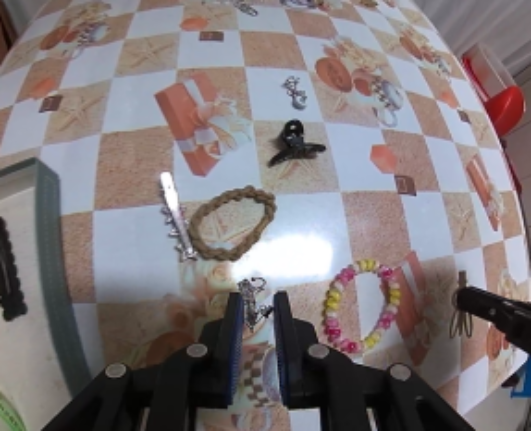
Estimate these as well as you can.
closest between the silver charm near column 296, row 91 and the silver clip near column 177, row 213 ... the silver clip
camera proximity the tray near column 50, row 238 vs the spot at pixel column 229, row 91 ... the tray near column 50, row 238
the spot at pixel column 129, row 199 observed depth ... 173 mm
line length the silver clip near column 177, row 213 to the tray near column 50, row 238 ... 95 mm
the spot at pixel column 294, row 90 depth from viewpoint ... 227 mm
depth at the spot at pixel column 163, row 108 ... 197 mm
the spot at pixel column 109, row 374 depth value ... 60 mm
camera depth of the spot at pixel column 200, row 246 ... 174 mm
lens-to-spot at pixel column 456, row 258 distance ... 220 mm
